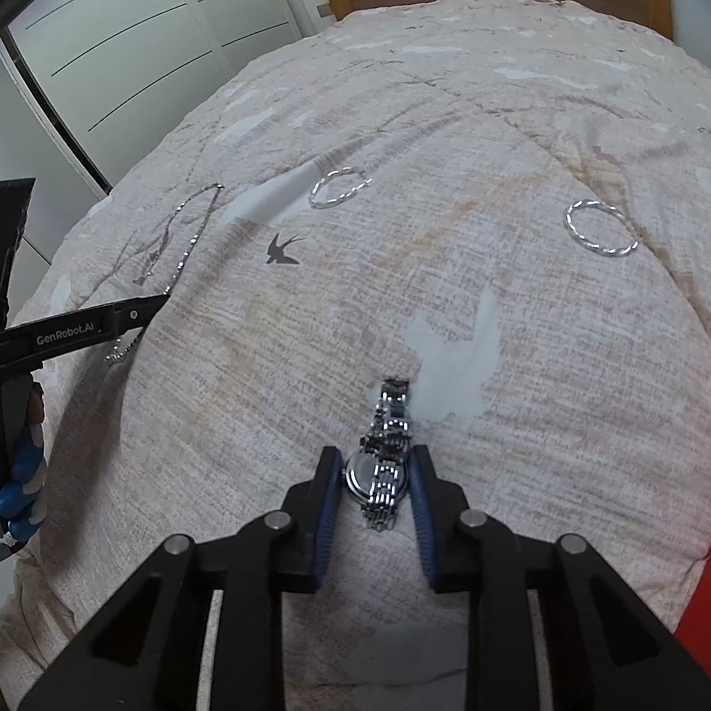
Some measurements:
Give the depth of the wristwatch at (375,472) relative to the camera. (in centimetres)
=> 10 cm.
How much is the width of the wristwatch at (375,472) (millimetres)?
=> Around 17 mm, I'd say.
